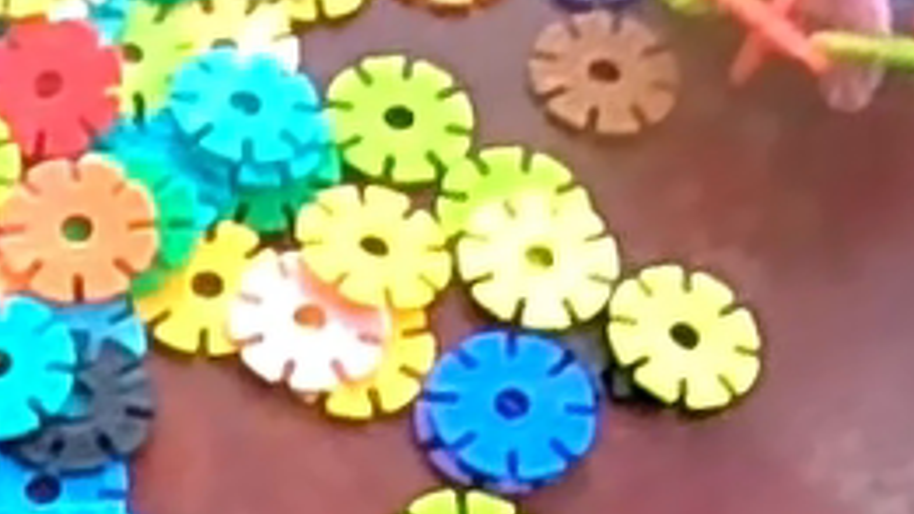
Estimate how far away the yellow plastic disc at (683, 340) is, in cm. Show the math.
Opposite edges: (604, 340), (761, 340)
Actual size ≈ 3.2 cm
Apparent size = 761 − 604 = 157 px
Focal length ≈ 2030 px
Distance = focal length × actual size ÷ apparent size = 2030 × 3.2 ÷ 157 = 41.4 cm
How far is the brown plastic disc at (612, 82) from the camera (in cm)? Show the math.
Opposite edges: (528, 74), (680, 74)
Actual size ≈ 3.3 cm
Apparent size = 680 − 528 = 152 px
Distance = focal length × actual size ÷ apparent size = 2030 × 3.3 ÷ 152 = 44.1 cm
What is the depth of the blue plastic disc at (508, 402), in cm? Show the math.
Opposite edges: (414, 412), (600, 412)
Actual size ≈ 3.7 cm
Apparent size = 600 − 414 = 186 px
Distance = focal length × actual size ÷ apparent size = 2030 × 3.7 ÷ 186 = 40.4 cm
